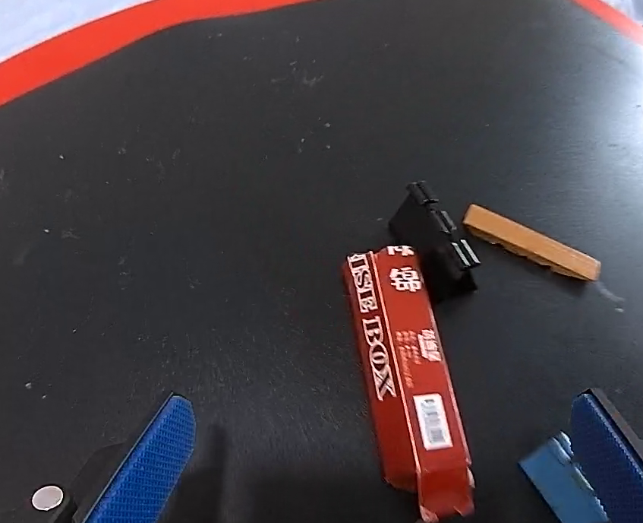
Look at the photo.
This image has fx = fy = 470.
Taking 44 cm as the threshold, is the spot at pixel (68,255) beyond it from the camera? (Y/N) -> N.
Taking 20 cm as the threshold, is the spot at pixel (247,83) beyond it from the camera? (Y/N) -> Y.
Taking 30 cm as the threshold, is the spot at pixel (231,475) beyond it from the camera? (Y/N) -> N.
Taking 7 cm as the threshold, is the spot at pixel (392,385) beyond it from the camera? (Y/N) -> Y.
